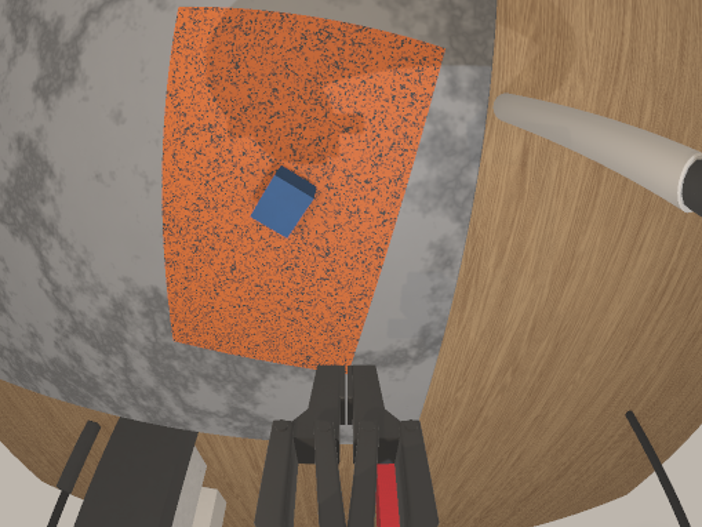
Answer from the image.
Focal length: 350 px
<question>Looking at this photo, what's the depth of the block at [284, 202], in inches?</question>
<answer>12.3 in</answer>
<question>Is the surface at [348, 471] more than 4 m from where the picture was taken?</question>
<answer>no</answer>
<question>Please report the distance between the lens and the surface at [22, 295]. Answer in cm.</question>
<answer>41.3 cm</answer>
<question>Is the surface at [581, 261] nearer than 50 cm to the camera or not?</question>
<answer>no</answer>
